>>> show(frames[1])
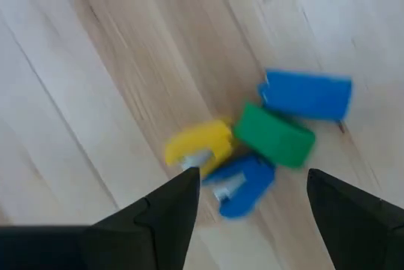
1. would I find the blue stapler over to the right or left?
Right
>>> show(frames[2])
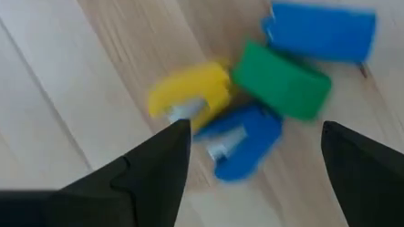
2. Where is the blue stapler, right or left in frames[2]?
Right
